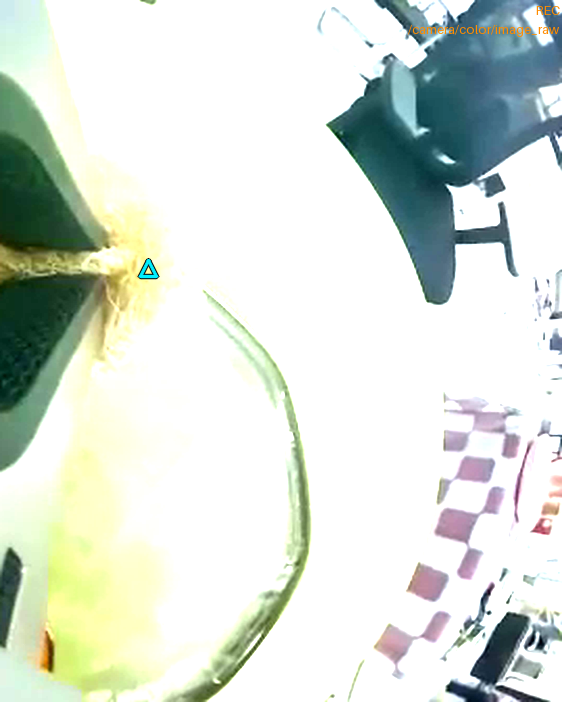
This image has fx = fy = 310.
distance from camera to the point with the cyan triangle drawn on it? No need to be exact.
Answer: Approximately 0.10 metres.
